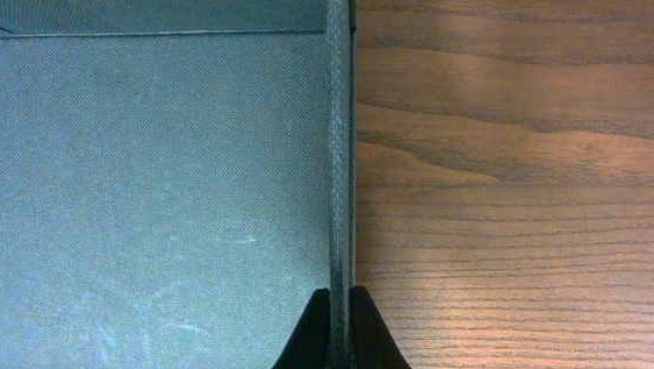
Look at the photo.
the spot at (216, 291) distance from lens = 14.8 centimetres
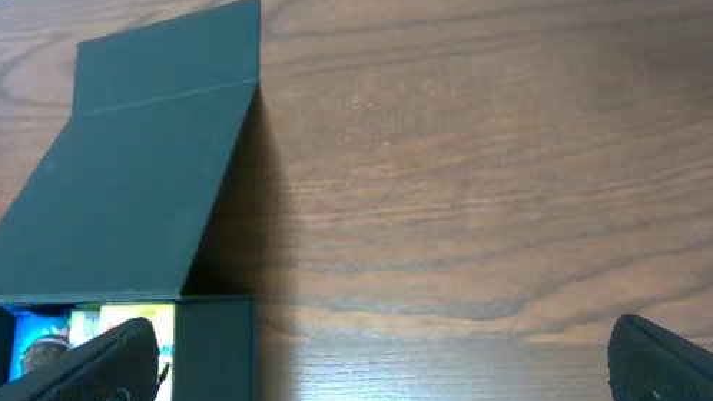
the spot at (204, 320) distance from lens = 29.2 centimetres
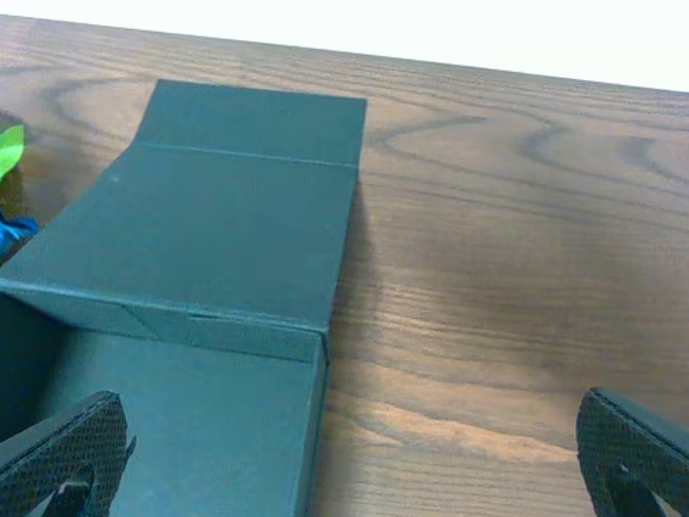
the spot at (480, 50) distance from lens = 44.4 centimetres
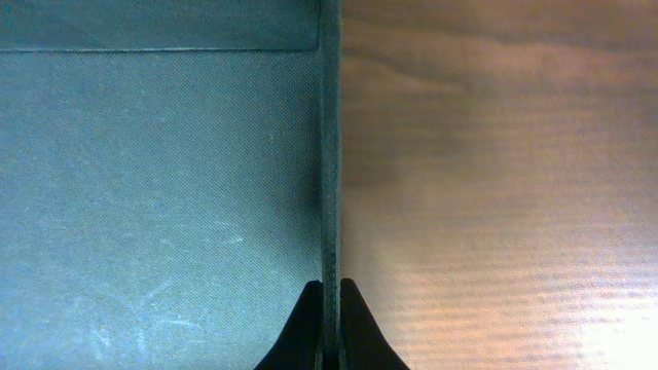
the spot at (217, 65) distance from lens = 13.2 centimetres
